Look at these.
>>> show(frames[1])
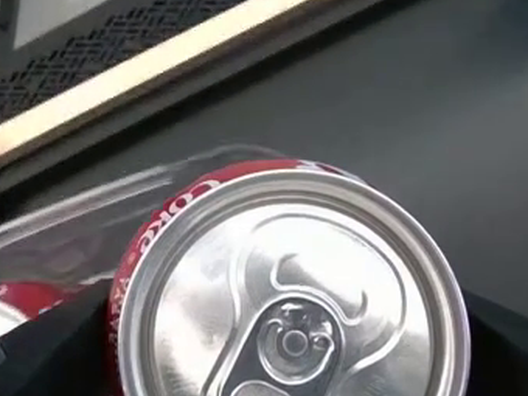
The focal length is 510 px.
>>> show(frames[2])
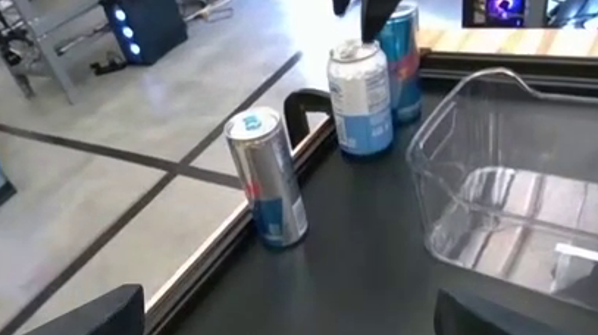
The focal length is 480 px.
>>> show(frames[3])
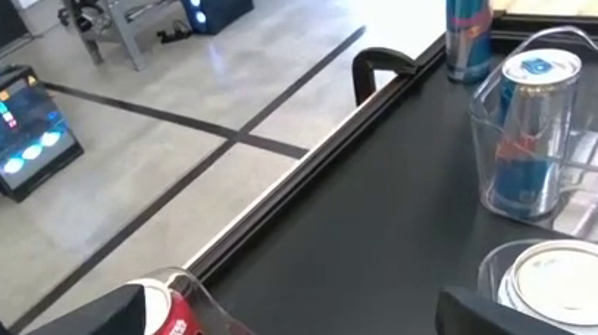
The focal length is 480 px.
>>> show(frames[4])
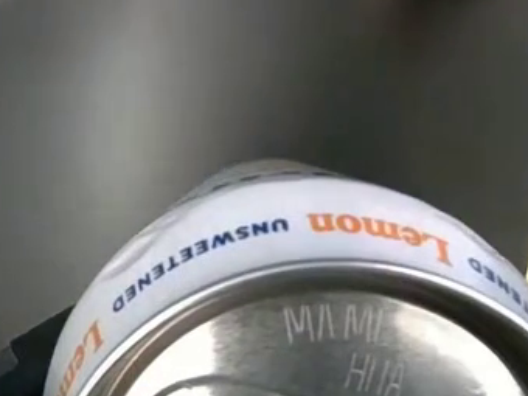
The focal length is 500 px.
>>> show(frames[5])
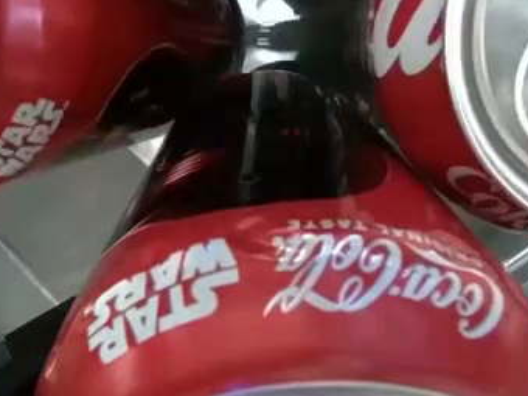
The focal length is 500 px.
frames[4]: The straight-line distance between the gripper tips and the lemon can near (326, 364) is 2.3 inches.
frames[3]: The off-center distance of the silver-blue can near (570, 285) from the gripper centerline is 6.1 inches to the right.
